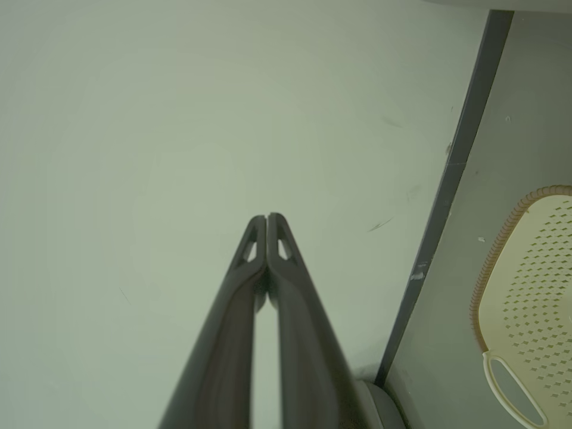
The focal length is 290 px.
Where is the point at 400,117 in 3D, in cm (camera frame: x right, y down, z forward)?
(21.1, -18.0, 57.1)

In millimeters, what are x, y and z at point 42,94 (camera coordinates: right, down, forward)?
(-377, -188, 412)

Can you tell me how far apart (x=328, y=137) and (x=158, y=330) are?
0.688 metres

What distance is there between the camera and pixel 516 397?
0.606 m

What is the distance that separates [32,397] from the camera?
2.890 ft

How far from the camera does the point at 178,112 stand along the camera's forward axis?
1.579ft

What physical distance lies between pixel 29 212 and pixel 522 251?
2.684ft

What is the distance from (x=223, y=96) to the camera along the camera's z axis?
483mm

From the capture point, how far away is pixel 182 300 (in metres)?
0.749

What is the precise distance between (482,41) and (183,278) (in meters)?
0.758

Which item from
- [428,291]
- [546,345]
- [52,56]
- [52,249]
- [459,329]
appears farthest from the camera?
[428,291]

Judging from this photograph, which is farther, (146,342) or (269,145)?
(146,342)

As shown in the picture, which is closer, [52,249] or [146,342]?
[52,249]

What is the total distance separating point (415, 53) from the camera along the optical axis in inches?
19.98

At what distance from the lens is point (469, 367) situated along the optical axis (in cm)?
73.5

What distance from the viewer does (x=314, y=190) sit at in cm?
63.5

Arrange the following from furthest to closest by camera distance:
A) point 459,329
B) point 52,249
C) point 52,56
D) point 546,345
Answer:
point 459,329 > point 52,249 > point 546,345 > point 52,56

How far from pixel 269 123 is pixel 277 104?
0.034 metres

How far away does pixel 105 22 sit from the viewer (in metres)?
0.384

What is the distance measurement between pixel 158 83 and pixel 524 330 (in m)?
0.679

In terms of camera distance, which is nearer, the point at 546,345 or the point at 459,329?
the point at 546,345

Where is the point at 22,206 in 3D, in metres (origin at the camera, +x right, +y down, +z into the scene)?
(-0.500, -0.015, 0.503)

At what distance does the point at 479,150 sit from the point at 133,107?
65.2 centimetres
